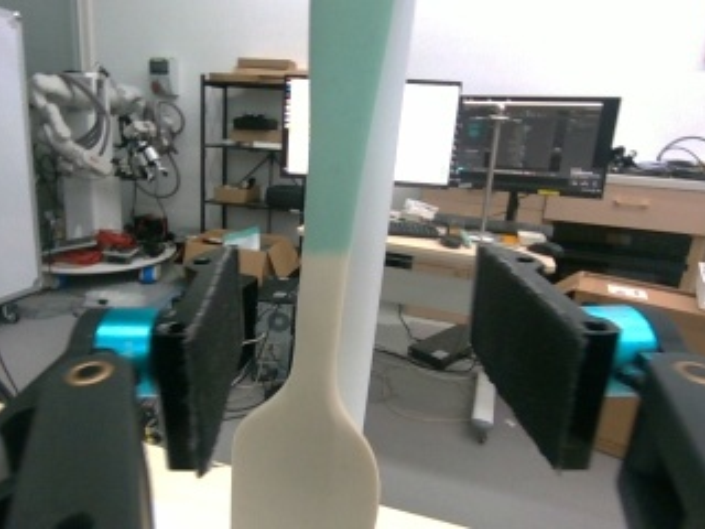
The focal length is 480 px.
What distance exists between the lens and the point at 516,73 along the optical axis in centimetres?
269.1

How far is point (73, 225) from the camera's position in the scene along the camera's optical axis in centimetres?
272.0

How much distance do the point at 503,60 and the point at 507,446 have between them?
2.041 m

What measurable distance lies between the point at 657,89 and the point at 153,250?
2.896 metres

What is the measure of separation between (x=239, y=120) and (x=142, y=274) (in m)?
1.145

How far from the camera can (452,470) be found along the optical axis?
57.84 inches

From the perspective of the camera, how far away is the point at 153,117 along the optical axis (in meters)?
2.904

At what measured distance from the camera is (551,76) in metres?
2.660

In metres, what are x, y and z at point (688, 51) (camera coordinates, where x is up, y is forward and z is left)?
(1.059, 2.529, -1.659)

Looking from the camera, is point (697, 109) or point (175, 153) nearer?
point (697, 109)

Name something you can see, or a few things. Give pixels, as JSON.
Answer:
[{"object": "cream blade", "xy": [305, 468]}, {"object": "pale green handle", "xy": [342, 122]}]

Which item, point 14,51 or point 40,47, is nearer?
point 14,51

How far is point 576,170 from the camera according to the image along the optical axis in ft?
5.370

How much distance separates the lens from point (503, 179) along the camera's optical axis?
170.3 cm

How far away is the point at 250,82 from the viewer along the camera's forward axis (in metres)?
2.877

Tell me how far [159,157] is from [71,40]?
1.029 meters

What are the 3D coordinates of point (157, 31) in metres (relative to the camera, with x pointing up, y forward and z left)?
(1.537, 3.037, 1.288)
